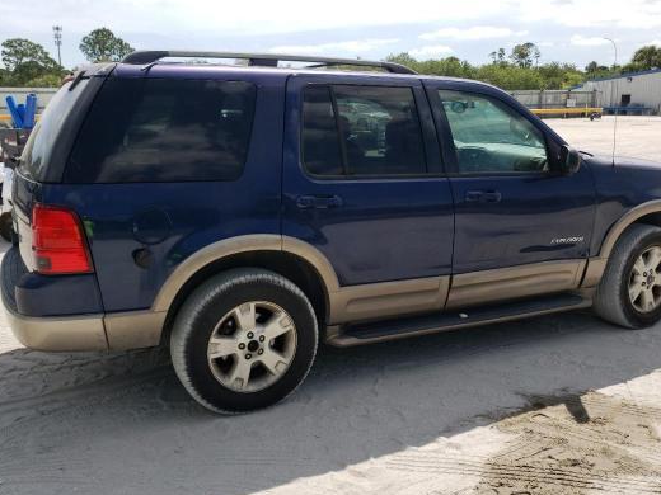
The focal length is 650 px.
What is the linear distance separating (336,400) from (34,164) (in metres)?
2.14

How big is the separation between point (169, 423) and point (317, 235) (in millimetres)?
1322

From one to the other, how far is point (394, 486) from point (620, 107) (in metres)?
68.9

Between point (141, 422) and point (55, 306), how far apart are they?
862 mm

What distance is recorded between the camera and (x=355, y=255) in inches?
149

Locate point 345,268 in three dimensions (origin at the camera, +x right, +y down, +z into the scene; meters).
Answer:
(0.08, 0.12, 3.77)

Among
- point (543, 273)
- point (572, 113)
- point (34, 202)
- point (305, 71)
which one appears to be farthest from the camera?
point (572, 113)

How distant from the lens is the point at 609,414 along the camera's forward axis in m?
3.74

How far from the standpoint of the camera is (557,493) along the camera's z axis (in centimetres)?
301

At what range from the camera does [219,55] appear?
149 inches

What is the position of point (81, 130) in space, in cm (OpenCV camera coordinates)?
(-123, -58, 317)

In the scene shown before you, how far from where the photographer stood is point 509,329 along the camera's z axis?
5090mm

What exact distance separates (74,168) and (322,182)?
1.31 meters

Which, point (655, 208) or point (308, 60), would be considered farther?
point (655, 208)

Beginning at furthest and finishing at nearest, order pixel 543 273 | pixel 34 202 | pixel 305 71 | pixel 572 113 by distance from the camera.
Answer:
pixel 572 113 > pixel 543 273 > pixel 305 71 > pixel 34 202

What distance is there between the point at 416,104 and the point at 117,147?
72.5 inches

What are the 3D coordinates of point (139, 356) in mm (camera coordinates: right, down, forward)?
(-1324, 752, 4469)

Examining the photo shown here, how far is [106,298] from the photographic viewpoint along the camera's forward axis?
3.23 m

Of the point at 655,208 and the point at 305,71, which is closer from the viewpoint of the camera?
the point at 305,71

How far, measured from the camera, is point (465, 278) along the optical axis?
4.19 m

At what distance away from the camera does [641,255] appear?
194 inches

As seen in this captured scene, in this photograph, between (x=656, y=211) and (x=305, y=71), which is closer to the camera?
(x=305, y=71)

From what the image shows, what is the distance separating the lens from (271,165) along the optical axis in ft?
11.6
